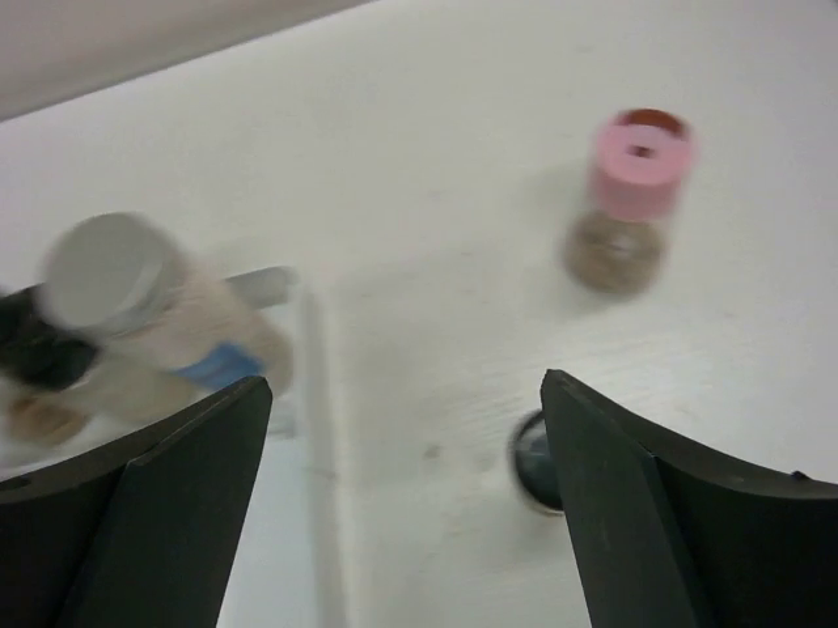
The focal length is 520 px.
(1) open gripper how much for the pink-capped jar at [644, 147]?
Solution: 4.3 cm
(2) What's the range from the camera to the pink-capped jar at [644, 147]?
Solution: 24.7 cm
